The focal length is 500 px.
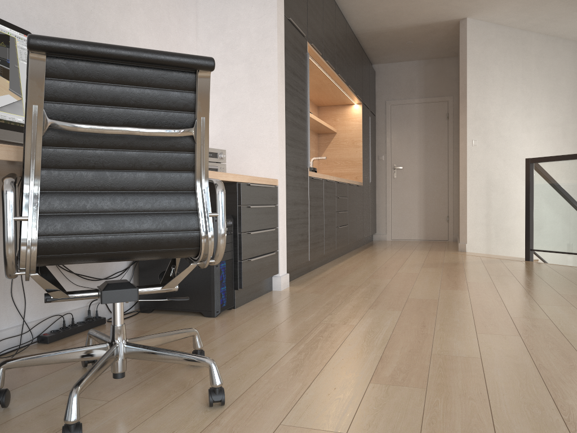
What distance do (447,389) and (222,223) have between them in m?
0.87

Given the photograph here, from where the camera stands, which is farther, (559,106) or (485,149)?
(559,106)

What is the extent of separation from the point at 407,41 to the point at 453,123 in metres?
1.48

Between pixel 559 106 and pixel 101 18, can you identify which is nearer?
pixel 101 18

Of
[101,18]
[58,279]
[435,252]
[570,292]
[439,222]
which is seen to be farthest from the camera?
[439,222]

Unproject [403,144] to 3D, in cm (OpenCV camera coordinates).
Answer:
(173, -110, 756)

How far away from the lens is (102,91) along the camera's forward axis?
4.27ft

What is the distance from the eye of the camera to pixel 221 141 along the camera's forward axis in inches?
137

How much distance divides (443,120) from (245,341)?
611 cm

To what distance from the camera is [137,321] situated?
2.52 metres

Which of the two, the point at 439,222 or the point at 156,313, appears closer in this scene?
the point at 156,313

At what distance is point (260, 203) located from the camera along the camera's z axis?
304 centimetres

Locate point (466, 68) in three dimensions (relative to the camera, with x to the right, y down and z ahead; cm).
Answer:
(205, -171, 577)

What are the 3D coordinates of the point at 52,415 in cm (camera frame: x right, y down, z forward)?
(-66, 56, 140)

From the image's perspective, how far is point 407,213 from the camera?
298 inches

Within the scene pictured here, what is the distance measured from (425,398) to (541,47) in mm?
6193

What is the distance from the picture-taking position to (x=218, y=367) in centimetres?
180

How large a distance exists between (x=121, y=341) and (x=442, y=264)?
3.74 metres

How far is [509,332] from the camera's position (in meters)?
2.23

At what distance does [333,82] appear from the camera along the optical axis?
210 inches

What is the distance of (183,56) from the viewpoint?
1324mm

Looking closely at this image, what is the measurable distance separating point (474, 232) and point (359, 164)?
5.48 ft

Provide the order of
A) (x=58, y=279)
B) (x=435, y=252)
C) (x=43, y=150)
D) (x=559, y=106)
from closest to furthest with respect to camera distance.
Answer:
(x=43, y=150) → (x=58, y=279) → (x=435, y=252) → (x=559, y=106)
